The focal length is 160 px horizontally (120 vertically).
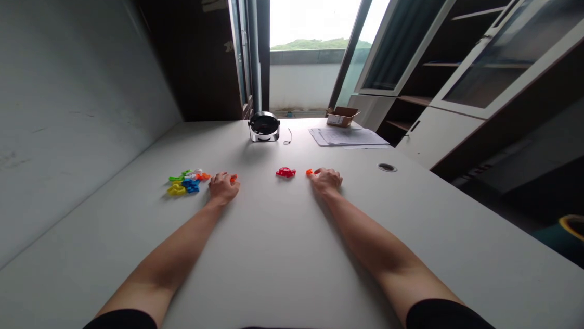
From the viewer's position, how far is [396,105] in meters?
3.39

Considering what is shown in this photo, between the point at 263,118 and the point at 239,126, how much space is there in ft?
1.01

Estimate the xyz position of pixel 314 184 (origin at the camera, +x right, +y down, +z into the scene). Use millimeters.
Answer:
(67, 84, 535)

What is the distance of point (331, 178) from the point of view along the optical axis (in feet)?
1.75

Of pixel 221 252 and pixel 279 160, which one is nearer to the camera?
pixel 221 252

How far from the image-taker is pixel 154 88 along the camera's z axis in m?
0.75

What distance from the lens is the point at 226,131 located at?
2.992ft

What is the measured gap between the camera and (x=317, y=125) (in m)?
1.08

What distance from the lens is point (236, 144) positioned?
797mm

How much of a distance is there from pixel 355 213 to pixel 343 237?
0.08 meters

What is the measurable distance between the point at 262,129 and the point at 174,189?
497 millimetres

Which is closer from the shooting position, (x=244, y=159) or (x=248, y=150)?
(x=244, y=159)

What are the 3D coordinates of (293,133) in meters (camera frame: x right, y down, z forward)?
(0.008, -0.229, 0.926)

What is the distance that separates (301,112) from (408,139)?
1884mm

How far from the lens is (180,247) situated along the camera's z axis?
0.30m

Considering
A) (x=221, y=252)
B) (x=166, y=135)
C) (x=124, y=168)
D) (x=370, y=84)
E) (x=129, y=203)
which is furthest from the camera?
(x=370, y=84)

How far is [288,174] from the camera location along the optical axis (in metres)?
0.60

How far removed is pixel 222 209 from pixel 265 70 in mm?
1979

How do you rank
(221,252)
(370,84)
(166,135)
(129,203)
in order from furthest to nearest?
1. (370,84)
2. (166,135)
3. (129,203)
4. (221,252)

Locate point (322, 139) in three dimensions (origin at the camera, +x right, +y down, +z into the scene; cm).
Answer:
(15.5, -17.5, 88.7)

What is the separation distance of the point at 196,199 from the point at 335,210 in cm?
41.5

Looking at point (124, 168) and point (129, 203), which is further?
point (124, 168)

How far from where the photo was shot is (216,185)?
0.47 metres
